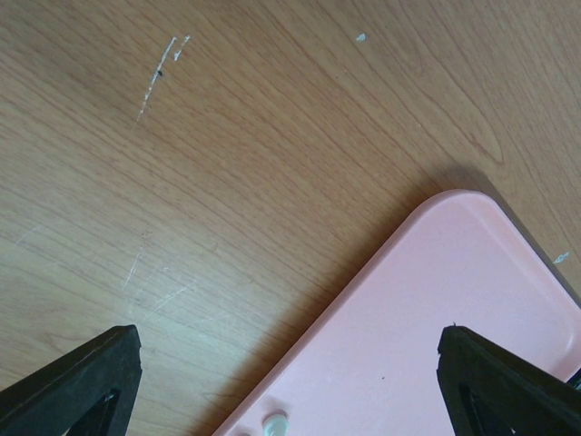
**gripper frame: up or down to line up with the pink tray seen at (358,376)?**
down

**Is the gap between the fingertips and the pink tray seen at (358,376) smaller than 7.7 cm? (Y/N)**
N

